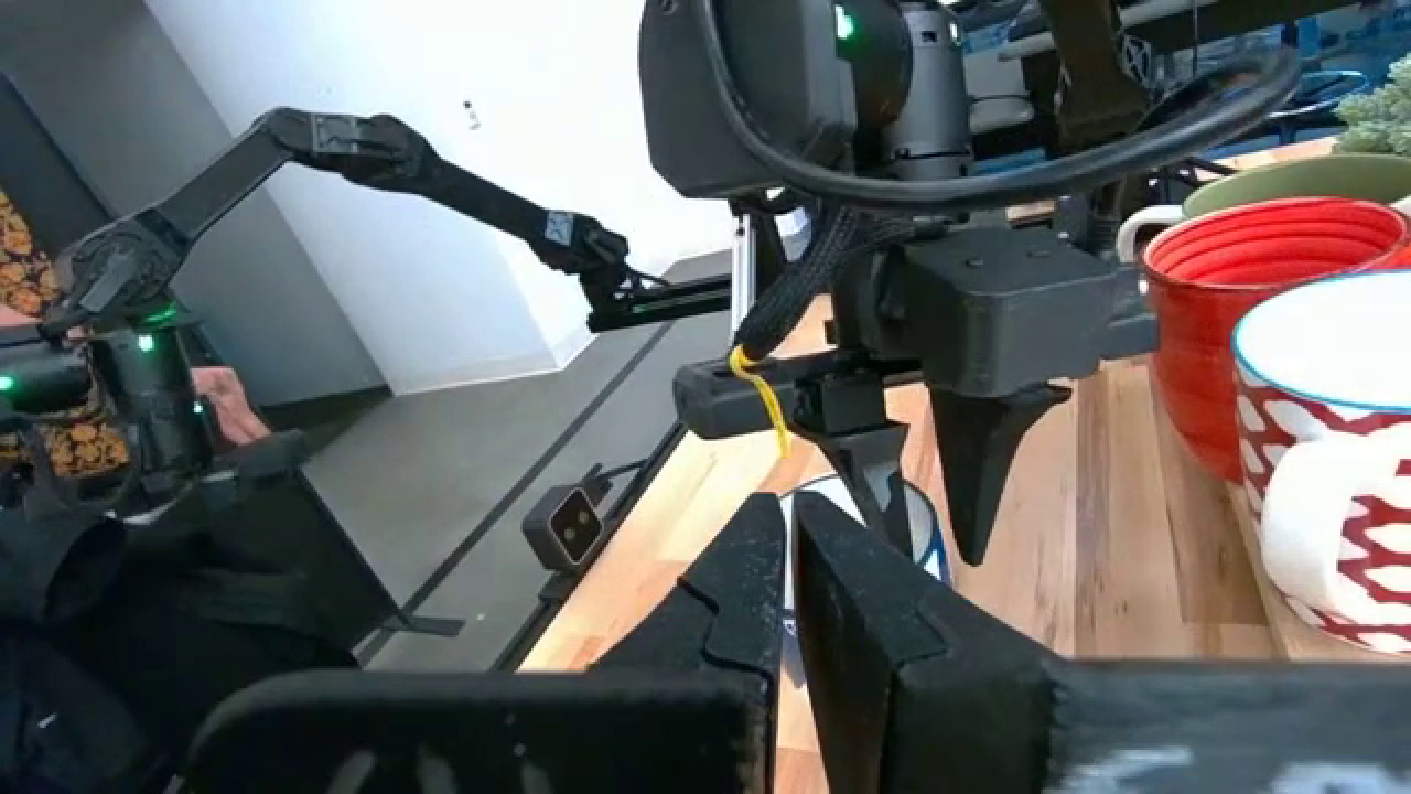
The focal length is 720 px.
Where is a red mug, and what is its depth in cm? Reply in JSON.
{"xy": [1257, 250], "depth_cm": 31.6}
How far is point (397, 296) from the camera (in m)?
3.52
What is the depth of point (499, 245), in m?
3.18
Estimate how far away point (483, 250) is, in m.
3.22
